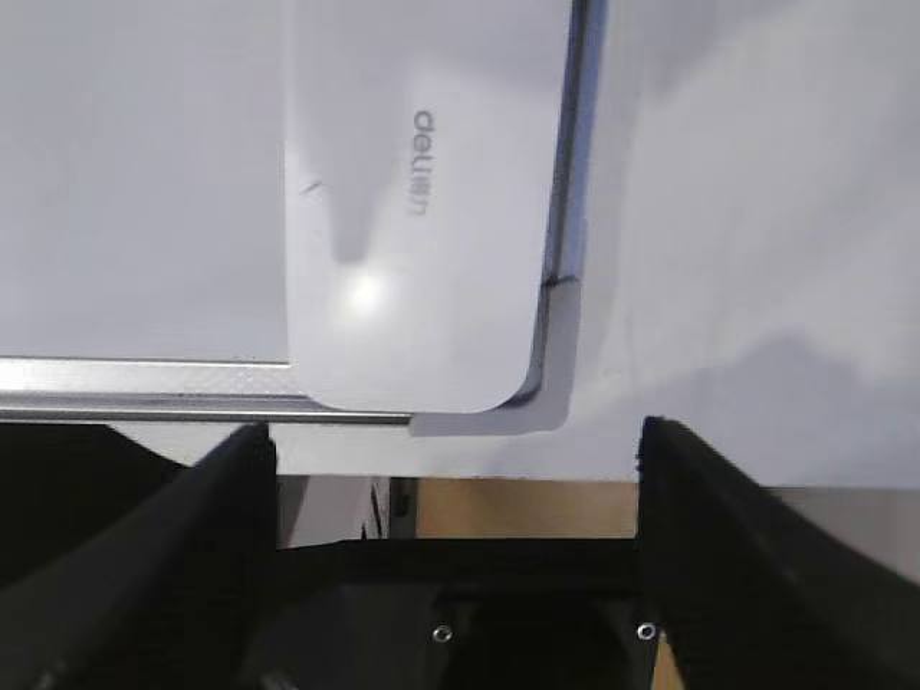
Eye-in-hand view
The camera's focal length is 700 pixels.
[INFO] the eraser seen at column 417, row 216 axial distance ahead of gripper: 0.057 m
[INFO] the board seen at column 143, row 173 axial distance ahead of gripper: 0.093 m
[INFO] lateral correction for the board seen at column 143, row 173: left
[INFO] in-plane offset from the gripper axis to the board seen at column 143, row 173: left by 0.082 m and up by 0.030 m
